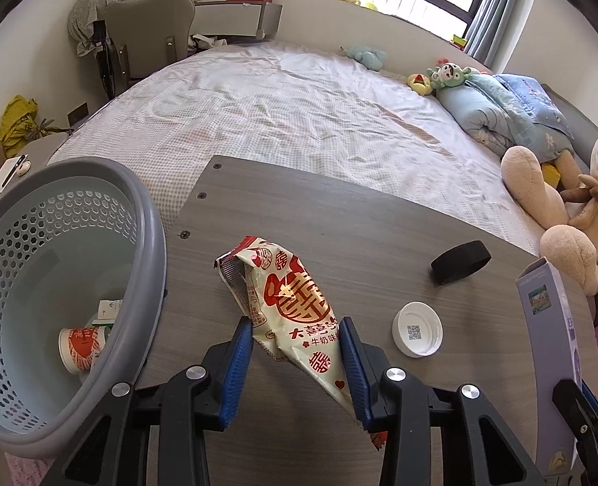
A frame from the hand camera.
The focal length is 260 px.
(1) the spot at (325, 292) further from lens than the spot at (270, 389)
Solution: yes
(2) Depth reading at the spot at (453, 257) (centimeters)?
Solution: I'd estimate 18.4cm.
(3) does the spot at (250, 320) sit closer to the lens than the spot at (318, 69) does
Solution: yes
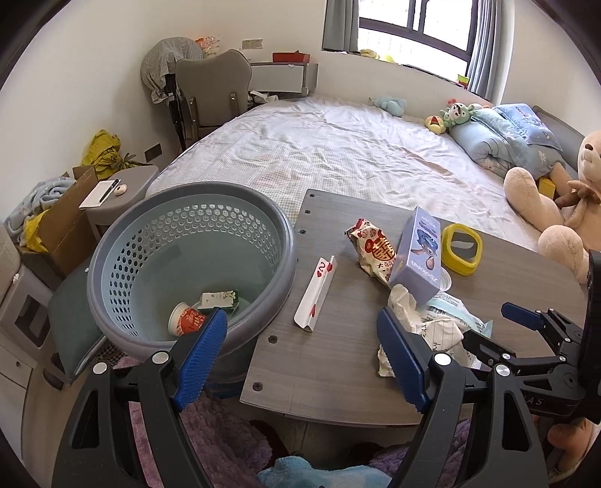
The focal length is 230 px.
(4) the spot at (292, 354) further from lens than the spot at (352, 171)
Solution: no
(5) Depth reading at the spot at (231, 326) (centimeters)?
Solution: I'd estimate 17.7cm.
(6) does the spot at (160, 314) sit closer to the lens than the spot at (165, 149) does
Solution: yes
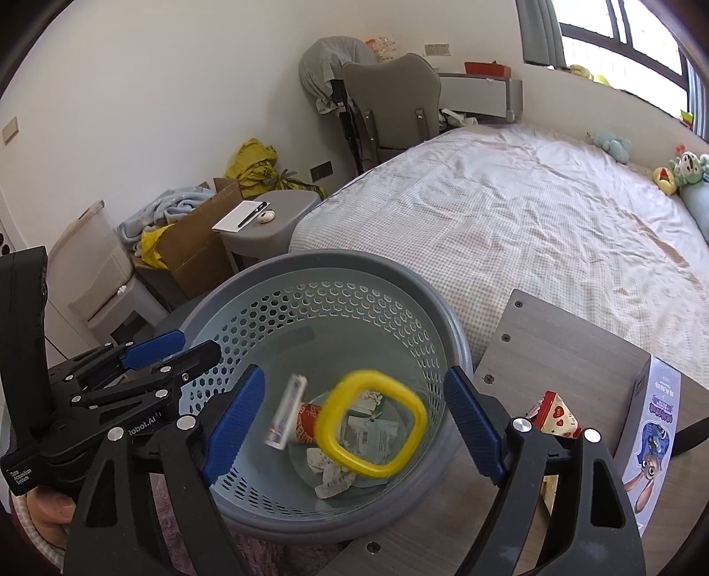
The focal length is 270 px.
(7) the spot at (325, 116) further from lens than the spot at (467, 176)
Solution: yes
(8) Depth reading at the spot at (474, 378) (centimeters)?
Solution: I'd estimate 18.5cm.
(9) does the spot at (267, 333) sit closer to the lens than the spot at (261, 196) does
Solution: yes
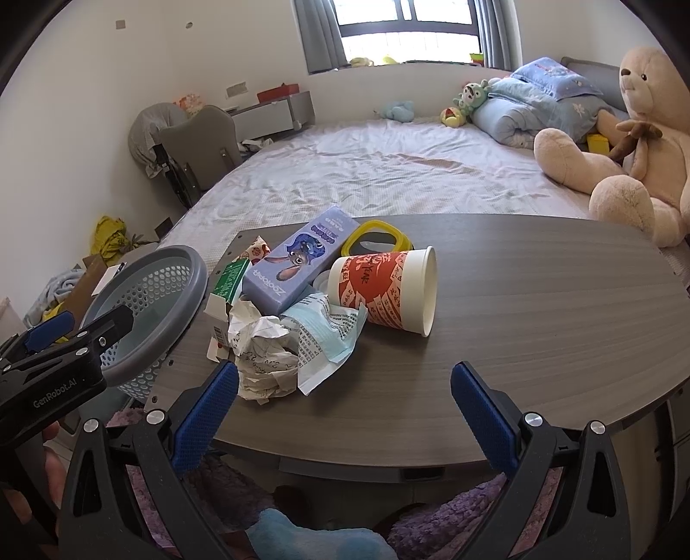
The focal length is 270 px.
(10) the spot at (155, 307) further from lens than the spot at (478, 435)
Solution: yes
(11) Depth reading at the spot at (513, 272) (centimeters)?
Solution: I'd estimate 24.9cm.
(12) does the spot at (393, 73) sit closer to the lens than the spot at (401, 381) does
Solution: no
